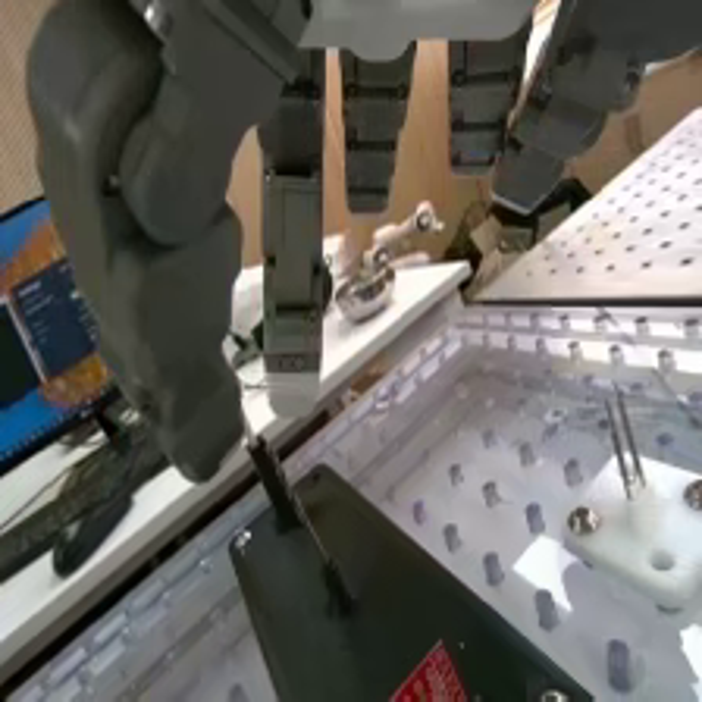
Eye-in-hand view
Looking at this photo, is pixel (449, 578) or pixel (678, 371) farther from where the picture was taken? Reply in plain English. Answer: Pixel (678, 371) is the more distant one.
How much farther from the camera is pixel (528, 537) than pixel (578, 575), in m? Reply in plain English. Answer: Pixel (528, 537) is farther by 0.022 metres.
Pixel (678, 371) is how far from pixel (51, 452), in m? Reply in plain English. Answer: It comes to 1.412 metres.
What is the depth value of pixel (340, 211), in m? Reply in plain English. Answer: Pixel (340, 211) sits about 2.652 metres away.
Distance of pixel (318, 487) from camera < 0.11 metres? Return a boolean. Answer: false
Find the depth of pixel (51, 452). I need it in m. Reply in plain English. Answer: Pixel (51, 452) sits about 1.180 metres away.
